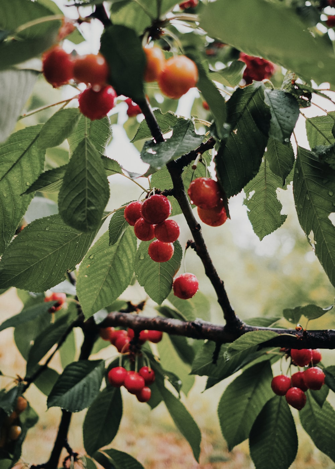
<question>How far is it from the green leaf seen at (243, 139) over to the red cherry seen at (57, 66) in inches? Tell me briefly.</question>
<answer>Roughly 4.8 inches.</answer>
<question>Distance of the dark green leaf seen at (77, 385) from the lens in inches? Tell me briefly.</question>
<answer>About 17.8 inches from the camera.</answer>
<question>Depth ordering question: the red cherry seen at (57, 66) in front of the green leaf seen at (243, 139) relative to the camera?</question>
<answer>yes</answer>
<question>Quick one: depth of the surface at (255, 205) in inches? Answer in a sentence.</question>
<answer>That's 14.3 inches.</answer>
